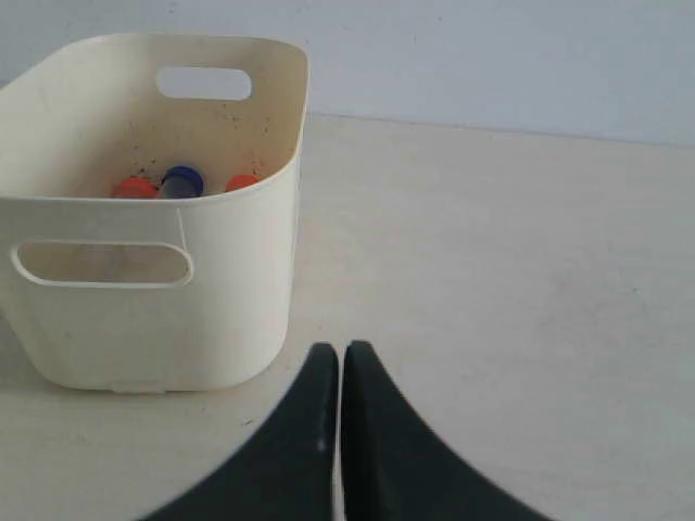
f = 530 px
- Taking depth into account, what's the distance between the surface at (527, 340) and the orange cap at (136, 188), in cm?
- 33.6 cm
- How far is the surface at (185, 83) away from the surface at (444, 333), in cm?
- 47.6 cm
